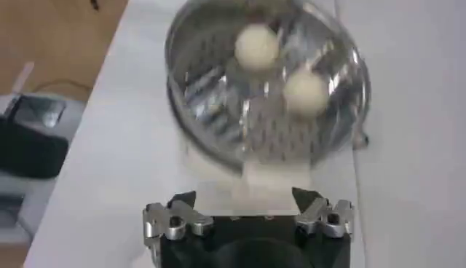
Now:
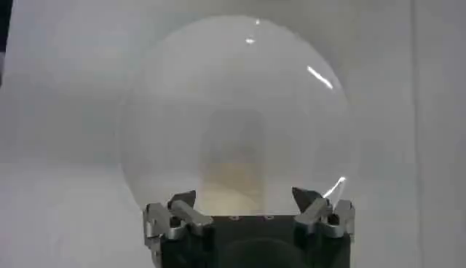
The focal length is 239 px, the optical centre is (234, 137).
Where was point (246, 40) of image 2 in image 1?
hidden
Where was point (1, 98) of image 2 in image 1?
out of view
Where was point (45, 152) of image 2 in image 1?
out of view
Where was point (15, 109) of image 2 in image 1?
out of view
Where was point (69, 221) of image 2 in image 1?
out of view
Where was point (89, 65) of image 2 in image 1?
[92, 256]
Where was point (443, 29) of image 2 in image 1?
[383, 214]
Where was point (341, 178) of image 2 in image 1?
out of view
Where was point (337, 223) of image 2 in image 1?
on the gripper
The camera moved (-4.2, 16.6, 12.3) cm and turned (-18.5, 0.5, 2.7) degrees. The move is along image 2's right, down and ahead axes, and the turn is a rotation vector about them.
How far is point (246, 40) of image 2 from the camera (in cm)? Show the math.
Match in image 1: hidden, so can't triangulate
Estimated depth ≈ 32.1 cm
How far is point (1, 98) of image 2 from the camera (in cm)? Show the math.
Match in image 1: out of view, so can't triangulate
Estimated depth ≈ 28.1 cm
